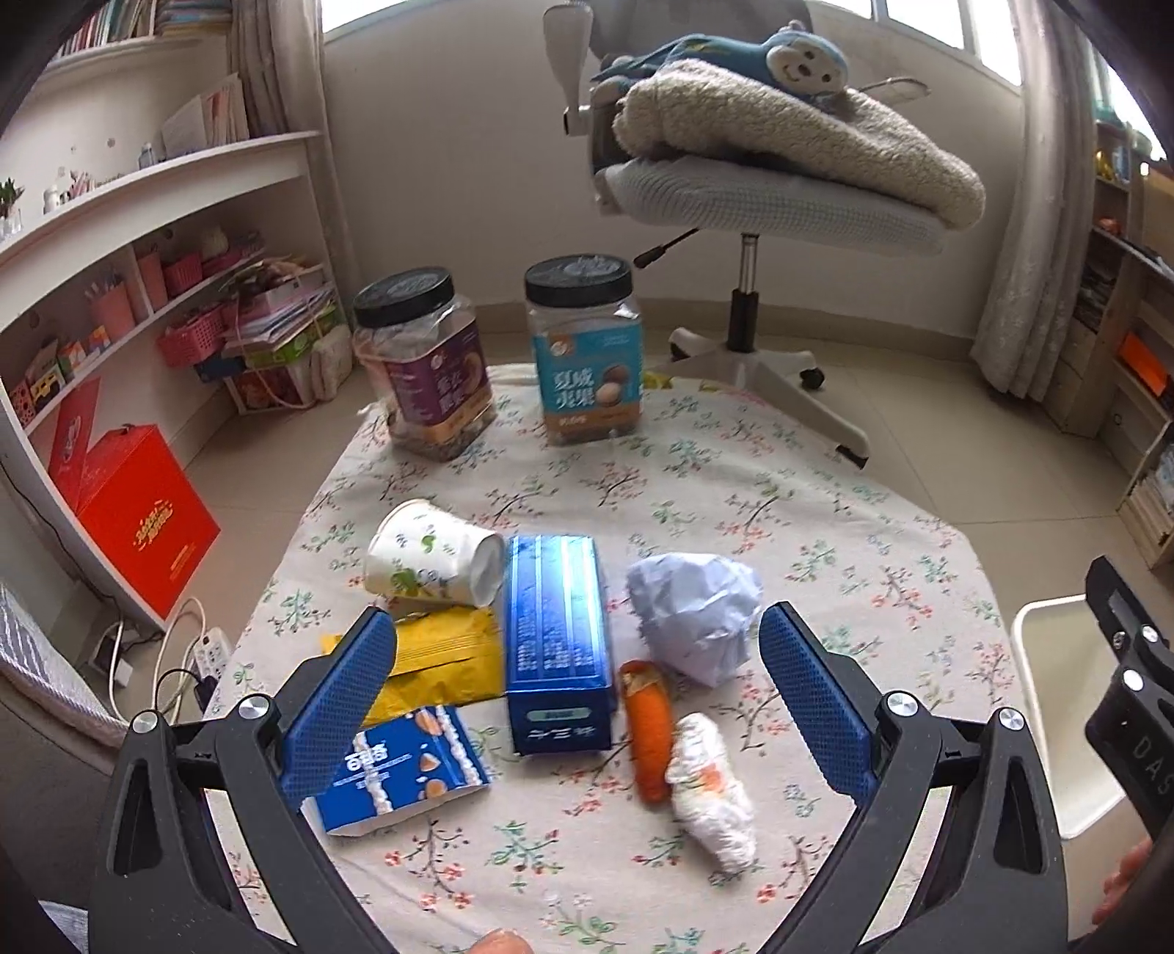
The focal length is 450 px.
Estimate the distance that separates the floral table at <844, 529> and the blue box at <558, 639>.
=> distance from the floral table at <844, 529> to the blue box at <558, 639> is roughly 25.5 cm
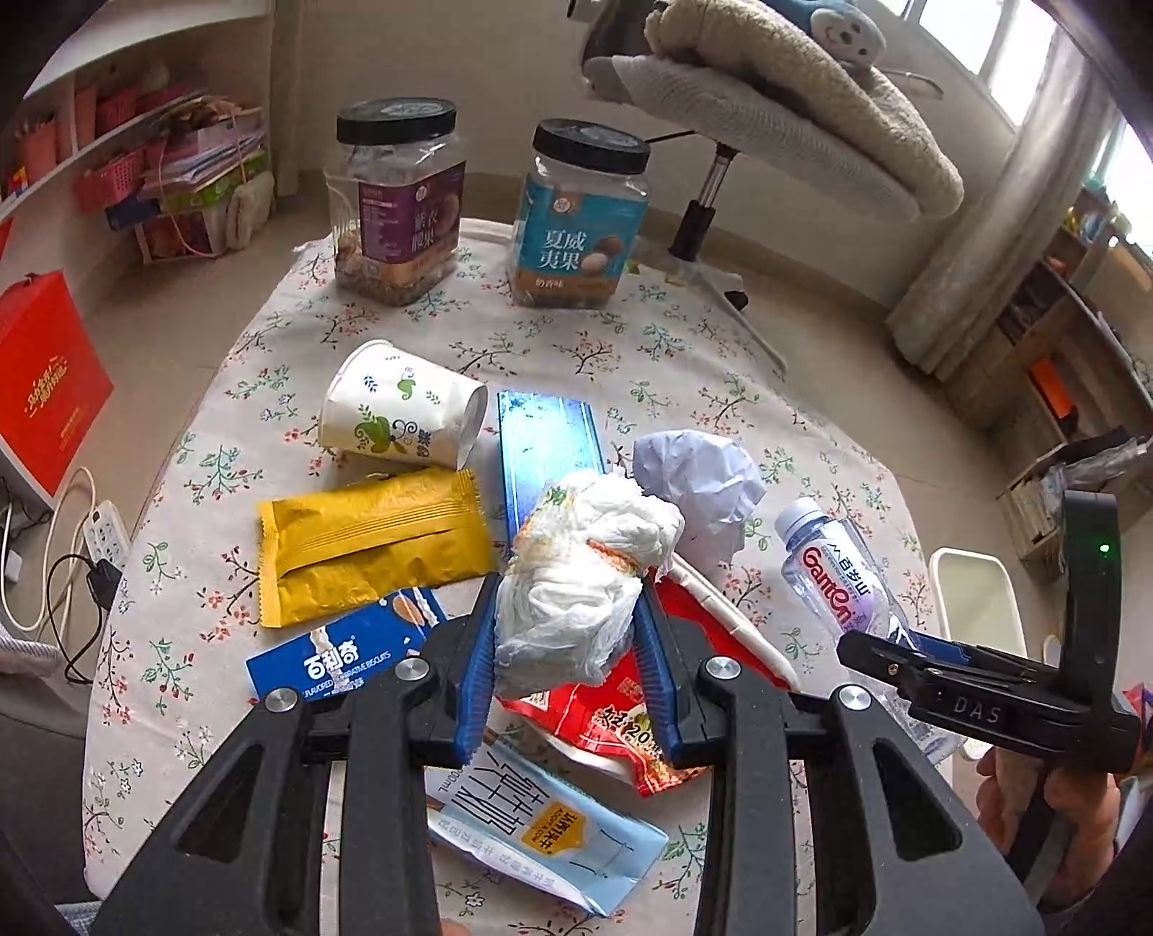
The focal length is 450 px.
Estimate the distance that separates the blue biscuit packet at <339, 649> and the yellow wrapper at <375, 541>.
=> distance from the blue biscuit packet at <339, 649> to the yellow wrapper at <375, 541> is roughly 5.9 cm
